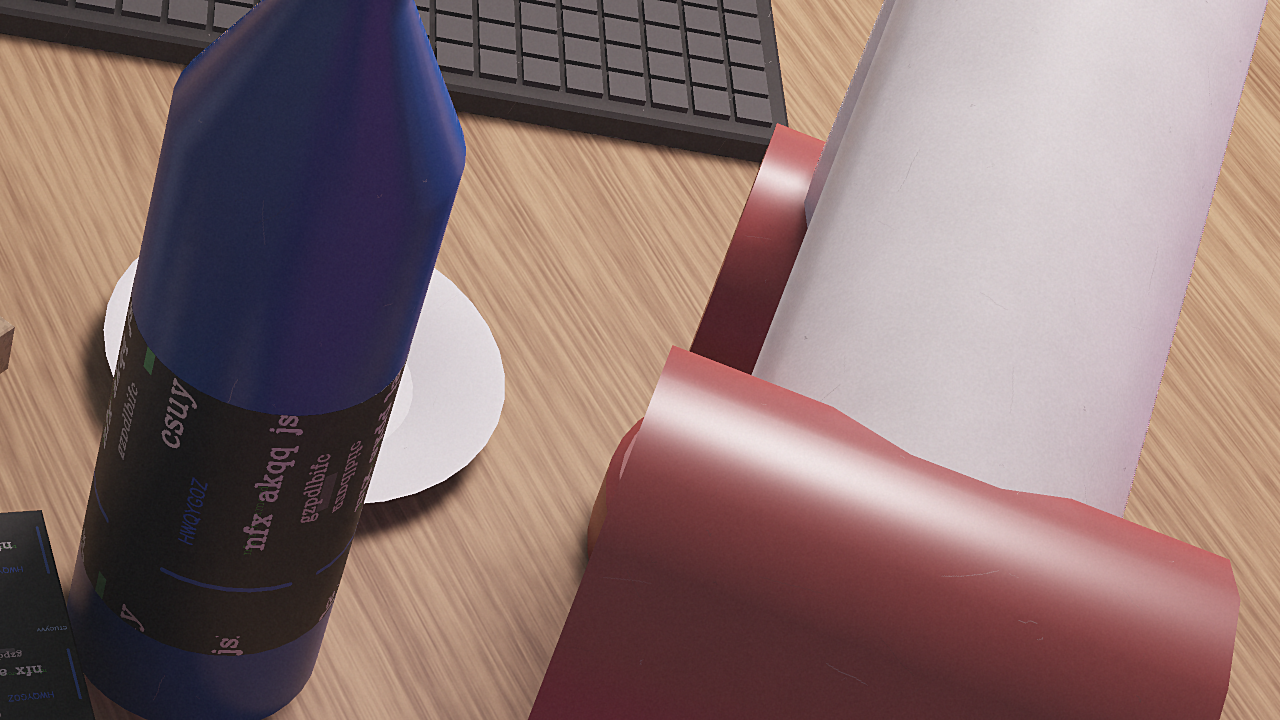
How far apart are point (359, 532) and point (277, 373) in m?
0.207

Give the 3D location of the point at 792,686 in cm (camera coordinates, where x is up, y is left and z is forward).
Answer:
(-5.7, -2.7, 52.0)

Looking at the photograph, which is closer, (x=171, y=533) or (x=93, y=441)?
(x=171, y=533)

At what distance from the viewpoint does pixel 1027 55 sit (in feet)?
2.035

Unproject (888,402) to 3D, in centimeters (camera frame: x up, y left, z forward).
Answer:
(-0.8, -4.7, 56.8)

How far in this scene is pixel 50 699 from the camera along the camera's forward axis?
36.02 inches

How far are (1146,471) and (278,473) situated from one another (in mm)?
443

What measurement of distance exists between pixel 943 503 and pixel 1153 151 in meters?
0.114

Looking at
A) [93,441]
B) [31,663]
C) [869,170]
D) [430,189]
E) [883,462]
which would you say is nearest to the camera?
[883,462]

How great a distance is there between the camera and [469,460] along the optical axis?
110.1 cm

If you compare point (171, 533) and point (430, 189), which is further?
point (171, 533)

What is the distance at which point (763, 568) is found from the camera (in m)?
0.525

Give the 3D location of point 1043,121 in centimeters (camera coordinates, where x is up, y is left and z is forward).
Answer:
(4.9, -8.3, 60.9)

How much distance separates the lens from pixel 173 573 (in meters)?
0.948

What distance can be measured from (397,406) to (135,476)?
0.206 metres

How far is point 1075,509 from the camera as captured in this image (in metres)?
0.563

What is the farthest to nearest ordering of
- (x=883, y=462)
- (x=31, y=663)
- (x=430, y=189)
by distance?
(x=31, y=663)
(x=430, y=189)
(x=883, y=462)

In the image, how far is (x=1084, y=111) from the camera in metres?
0.613

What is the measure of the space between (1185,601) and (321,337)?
1.274ft

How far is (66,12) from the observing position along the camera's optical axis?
4.012 ft

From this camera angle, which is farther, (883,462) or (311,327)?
(311,327)

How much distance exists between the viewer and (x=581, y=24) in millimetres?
1305

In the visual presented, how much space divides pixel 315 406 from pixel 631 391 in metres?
0.292
